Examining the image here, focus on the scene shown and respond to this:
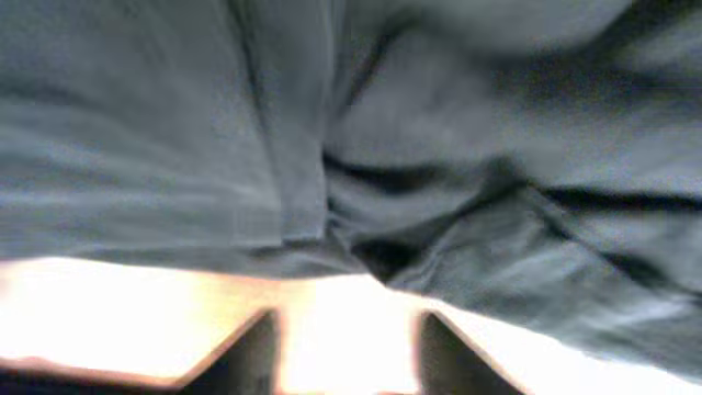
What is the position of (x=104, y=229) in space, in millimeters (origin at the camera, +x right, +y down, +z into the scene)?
(-123, 17, 179)

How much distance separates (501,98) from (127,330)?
254 millimetres

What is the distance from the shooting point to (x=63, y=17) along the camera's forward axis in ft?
0.413

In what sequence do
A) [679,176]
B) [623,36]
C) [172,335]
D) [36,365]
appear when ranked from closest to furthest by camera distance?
[623,36], [679,176], [172,335], [36,365]

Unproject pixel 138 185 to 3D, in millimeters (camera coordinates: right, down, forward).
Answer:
(-96, -5, 163)

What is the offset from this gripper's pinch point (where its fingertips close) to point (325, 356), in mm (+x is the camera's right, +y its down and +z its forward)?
(-15, 74, 146)

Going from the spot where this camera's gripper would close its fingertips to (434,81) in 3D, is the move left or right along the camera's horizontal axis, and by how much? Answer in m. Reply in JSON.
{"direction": "right", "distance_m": 0.034}

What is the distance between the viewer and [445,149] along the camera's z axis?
0.152m

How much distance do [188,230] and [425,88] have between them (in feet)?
0.430

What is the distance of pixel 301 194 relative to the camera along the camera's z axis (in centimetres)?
16.5

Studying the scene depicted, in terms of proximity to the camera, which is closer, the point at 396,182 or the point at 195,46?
the point at 195,46

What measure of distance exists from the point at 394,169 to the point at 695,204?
5.34 inches

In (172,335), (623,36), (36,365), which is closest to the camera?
(623,36)

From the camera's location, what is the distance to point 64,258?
19.2 cm

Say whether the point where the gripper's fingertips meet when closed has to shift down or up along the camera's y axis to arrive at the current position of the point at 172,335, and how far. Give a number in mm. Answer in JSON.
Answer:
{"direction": "down", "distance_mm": 55}

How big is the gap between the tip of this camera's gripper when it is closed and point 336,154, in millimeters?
80

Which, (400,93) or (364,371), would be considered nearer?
(400,93)

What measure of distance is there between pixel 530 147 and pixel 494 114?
0.073 ft

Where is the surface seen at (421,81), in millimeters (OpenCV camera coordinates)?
(29, -45, 139)

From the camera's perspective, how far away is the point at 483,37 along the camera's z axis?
0.427ft

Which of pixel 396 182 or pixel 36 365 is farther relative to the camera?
pixel 36 365

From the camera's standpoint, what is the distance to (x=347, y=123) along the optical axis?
0.148 metres

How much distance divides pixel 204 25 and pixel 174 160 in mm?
59

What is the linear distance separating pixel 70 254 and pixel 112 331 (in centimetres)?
6.9

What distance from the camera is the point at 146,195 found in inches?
6.55

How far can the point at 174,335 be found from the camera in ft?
0.752

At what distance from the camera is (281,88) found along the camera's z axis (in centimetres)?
14.0
